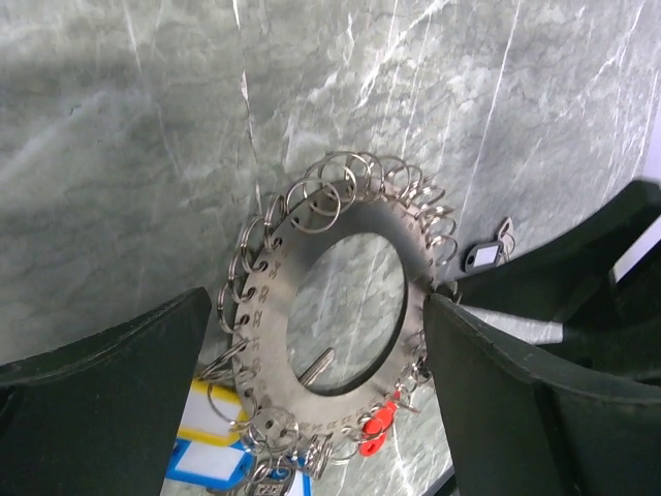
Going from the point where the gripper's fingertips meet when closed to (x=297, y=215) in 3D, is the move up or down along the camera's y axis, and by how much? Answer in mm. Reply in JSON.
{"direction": "up", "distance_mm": 33}

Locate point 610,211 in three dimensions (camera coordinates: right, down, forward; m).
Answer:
(0.135, -0.019, 0.192)

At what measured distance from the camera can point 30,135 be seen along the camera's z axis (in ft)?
0.355

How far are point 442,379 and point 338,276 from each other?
0.284 ft

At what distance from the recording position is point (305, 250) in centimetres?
18.1

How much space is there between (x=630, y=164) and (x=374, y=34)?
475mm

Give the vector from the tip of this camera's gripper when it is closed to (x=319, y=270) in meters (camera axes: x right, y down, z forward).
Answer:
(0.001, -0.008, 0.042)

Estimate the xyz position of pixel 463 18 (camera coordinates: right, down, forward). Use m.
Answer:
(0.072, -0.126, 0.216)

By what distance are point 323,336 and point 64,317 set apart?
11.4 cm

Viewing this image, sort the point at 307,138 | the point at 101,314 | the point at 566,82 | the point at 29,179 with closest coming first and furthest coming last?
the point at 29,179 → the point at 101,314 → the point at 307,138 → the point at 566,82

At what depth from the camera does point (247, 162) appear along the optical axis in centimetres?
15.3

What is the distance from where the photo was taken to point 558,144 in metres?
0.336

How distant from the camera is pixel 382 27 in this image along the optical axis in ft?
0.591

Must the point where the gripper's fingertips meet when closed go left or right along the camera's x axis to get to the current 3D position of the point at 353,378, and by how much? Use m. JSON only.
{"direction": "right", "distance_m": 0.020}

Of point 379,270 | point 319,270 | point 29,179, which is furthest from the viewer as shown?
point 379,270

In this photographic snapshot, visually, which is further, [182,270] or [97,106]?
[182,270]

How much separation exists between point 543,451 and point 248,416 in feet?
0.468

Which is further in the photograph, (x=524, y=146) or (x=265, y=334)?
(x=524, y=146)

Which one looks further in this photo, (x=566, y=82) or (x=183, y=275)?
(x=566, y=82)

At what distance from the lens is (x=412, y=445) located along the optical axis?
29.4cm

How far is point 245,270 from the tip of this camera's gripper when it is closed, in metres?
0.032

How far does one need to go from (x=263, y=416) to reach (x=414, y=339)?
0.111 metres

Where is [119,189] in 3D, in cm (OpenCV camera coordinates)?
(-6.6, -1.9, 12.6)

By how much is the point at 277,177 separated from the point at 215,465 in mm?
126

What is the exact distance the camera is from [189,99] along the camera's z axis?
133 mm

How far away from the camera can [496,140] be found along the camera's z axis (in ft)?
0.882

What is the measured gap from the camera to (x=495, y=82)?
0.251m
